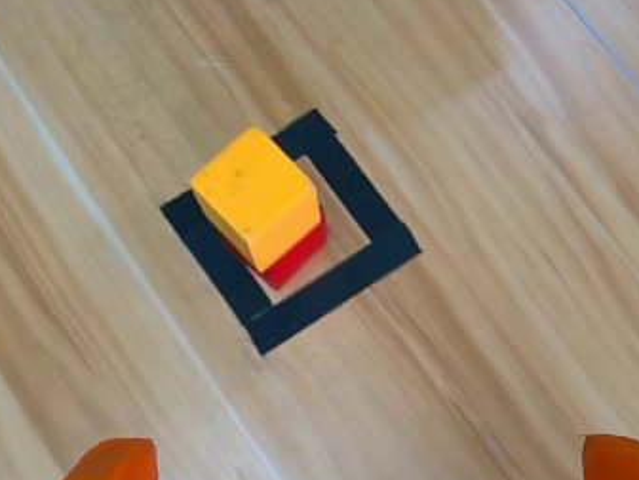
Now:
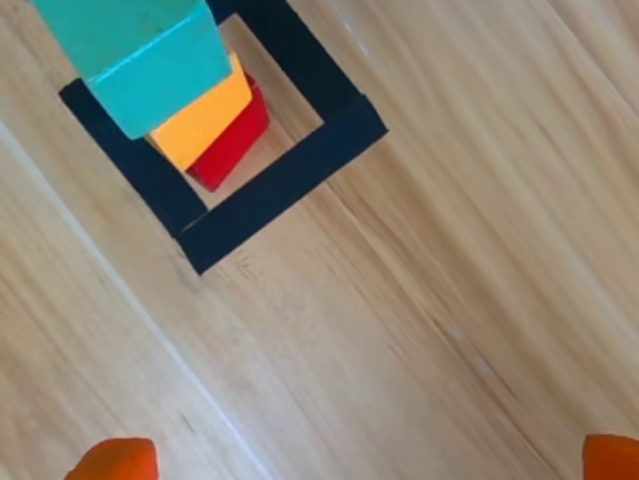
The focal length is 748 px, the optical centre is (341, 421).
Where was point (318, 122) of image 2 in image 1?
[366, 242]
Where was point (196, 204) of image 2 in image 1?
[263, 300]
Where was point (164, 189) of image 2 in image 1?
[238, 286]
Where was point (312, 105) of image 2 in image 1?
[362, 228]
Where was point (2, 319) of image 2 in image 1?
[95, 382]
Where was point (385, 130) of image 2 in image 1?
[419, 250]
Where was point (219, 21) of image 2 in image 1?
[293, 161]
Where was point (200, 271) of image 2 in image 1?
[262, 352]
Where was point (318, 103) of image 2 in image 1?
[367, 227]
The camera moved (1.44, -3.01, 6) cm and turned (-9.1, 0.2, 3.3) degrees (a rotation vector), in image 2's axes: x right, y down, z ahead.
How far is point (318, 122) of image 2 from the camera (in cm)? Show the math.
Match in image 1: (366, 242)
Lens distortion: small
Corrected for the turn = (366, 242) rotated by (9.1, -0.2, -3.3) degrees = (350, 109)
Parallax in x = 350 - 318 = 32 px
Pixels from centre = 350 - 341 = 9 px
Depth = (focal length * move right - pixels from centre * move ahead) / parallax = (748 * 1.44 - 9 * 6) / 32 = (1077.12 - 54) / 32 = 1023.12 / 32 = 32.0 cm
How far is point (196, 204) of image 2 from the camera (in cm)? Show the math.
Match in image 1: (263, 300)
Lens distortion: small
Corrected for the turn = (263, 300) rotated by (9.1, -0.2, -3.3) degrees = (247, 179)
Parallax in x = 247 - 196 = 51 px
Pixels from centre = 247 - 341 = -94 px
Depth = (focal length * move right - pixels from centre * move ahead) / parallax = (748 * 1.44 - (-94) * 6) / 51 = (1077.12 - (-564)) / 51 = 1641.12 / 51 = 32.2 cm
